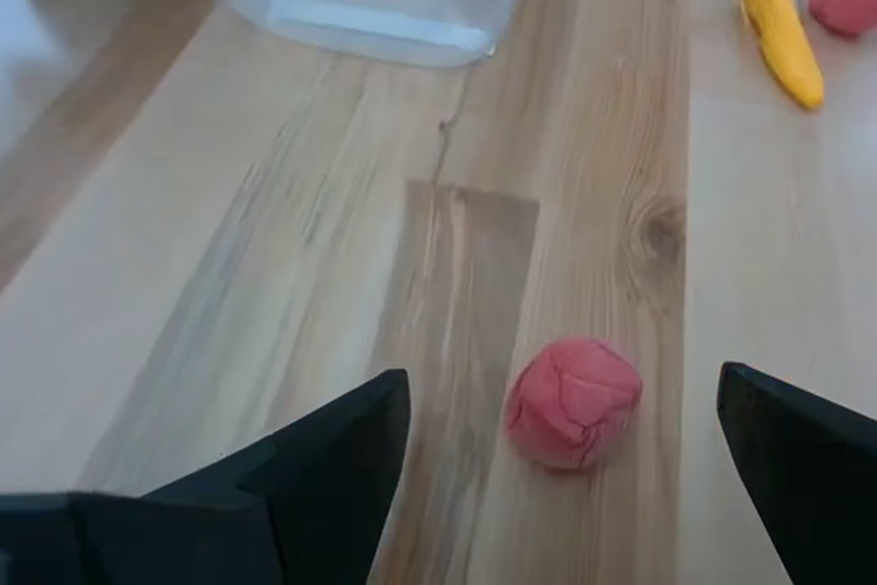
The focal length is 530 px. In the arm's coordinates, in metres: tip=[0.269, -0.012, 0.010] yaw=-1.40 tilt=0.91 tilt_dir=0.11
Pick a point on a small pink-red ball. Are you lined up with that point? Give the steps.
Small pink-red ball: pixel (574, 402)
Spot straight below the gripper: (562, 389)
Gap right in the picture ≈ 0.002 m
Gap up in the picture ≈ -0.003 m
Picture right, in the arm's axes = (cos(yaw), sin(yaw)) = (cos(-1.40), sin(-1.40)) = (0.170, -0.985)
Picture up, in the arm's axes = (-sin(yaw), cos(yaw)) = (0.985, 0.170)
Move = gap right × picture right + gap up × picture up = 0.002 × (0.170, -0.985) + (-0.003) × (0.985, 0.170) = (-0.003, -0.002) m
New position = tip + move = (0.269, -0.012) + (-0.003, -0.002) = (0.266, -0.014) m
Distance to move = √((-0.003)² + (-0.002)²) = 0.004 m
Lined up (within 0.02 m)? 0.004 < 0.02, so yes
